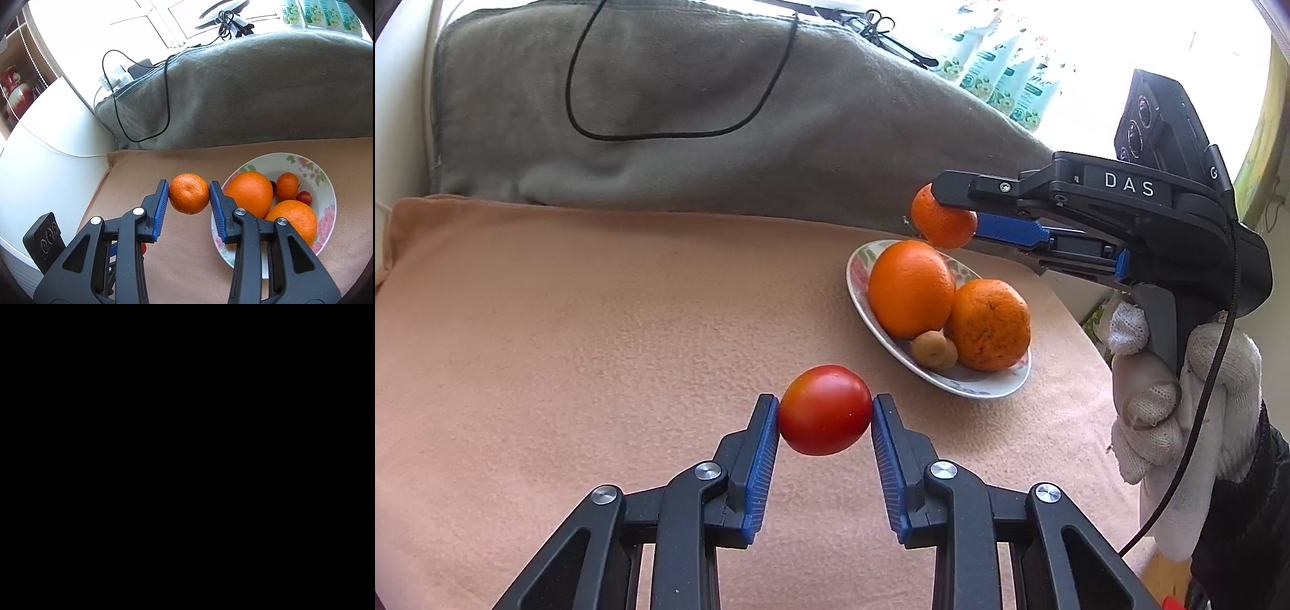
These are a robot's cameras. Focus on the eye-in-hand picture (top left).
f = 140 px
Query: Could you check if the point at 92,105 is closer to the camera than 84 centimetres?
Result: yes
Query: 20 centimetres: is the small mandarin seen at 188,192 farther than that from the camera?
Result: no
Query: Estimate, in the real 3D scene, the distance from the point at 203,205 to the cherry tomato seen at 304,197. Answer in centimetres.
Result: It comes to 13.8 centimetres.
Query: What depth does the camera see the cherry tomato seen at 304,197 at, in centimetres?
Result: The camera is 13.0 centimetres from the cherry tomato seen at 304,197.
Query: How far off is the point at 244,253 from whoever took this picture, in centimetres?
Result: Somewhere near 4.7 centimetres.
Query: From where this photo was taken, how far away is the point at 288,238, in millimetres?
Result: It's 51 millimetres away.
